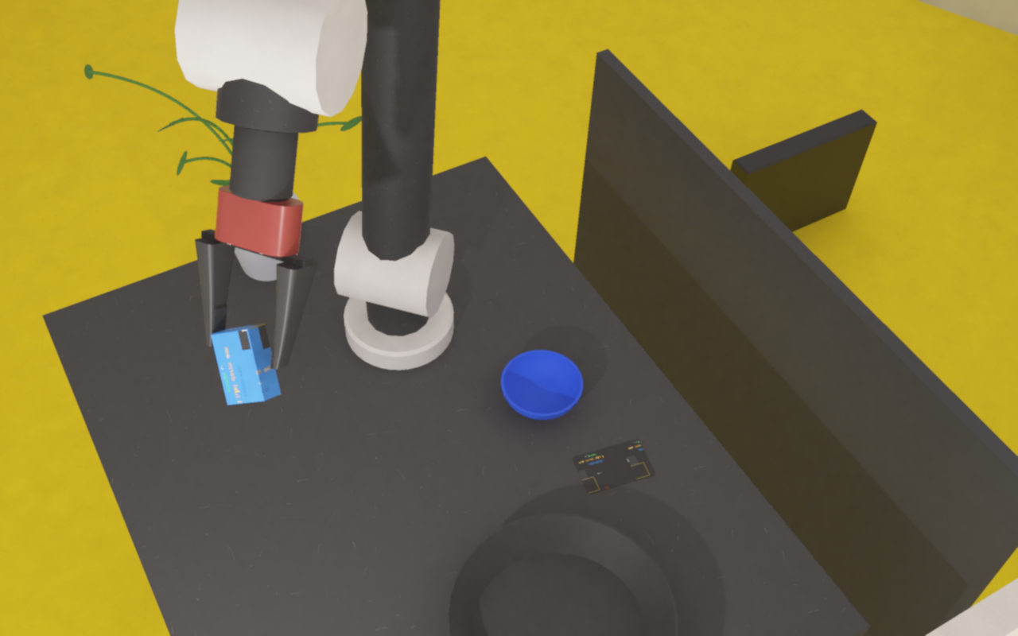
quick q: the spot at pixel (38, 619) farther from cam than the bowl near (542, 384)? yes
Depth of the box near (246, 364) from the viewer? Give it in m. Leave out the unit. 1.0
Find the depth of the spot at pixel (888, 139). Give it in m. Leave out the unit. 2.9
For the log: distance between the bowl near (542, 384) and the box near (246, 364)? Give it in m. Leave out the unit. 0.5
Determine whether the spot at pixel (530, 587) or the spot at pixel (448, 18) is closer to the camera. spot at pixel (530, 587)
